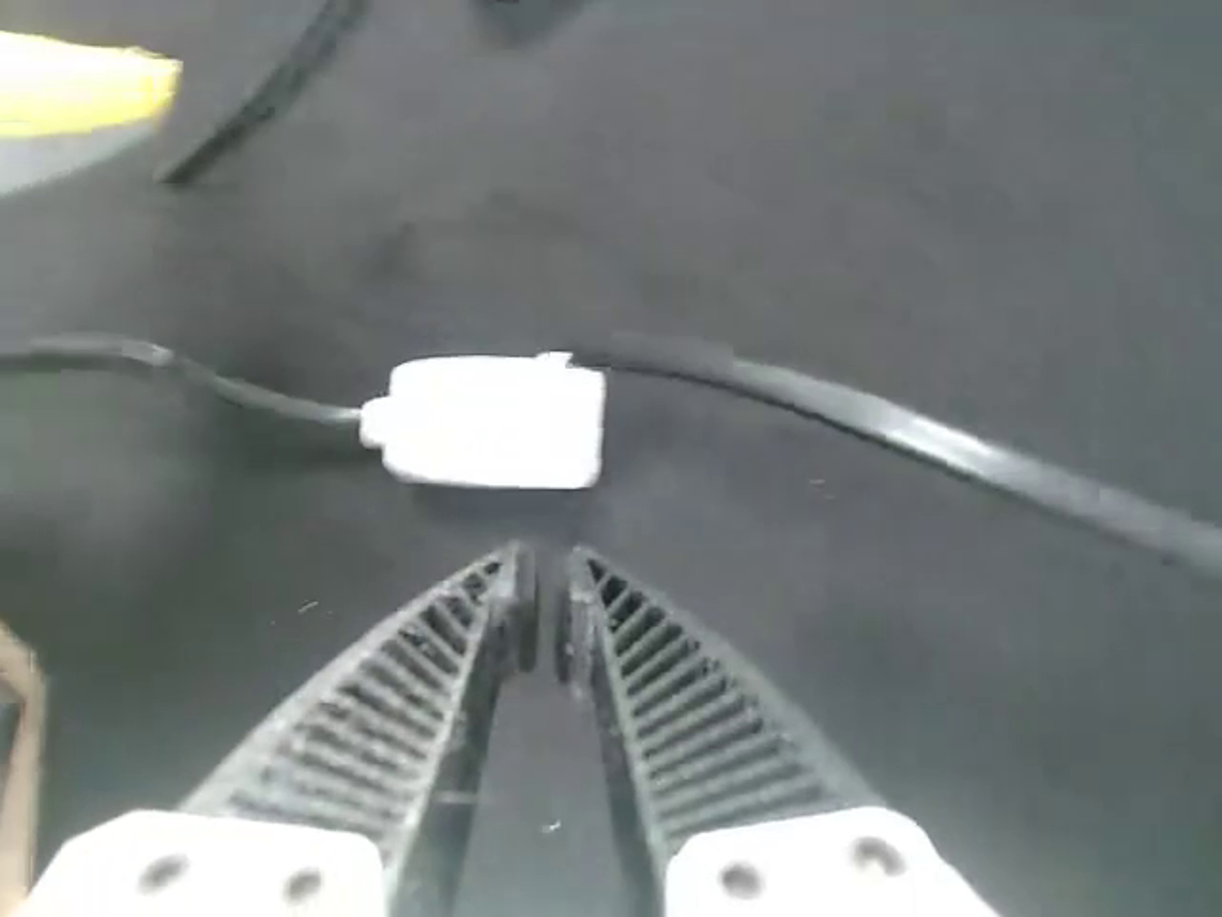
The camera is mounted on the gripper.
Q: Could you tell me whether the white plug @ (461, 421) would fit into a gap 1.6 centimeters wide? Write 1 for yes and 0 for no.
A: 0
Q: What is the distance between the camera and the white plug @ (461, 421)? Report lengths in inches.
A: 8.2 inches.
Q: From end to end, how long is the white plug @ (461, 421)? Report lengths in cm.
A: 5.9 centimeters.
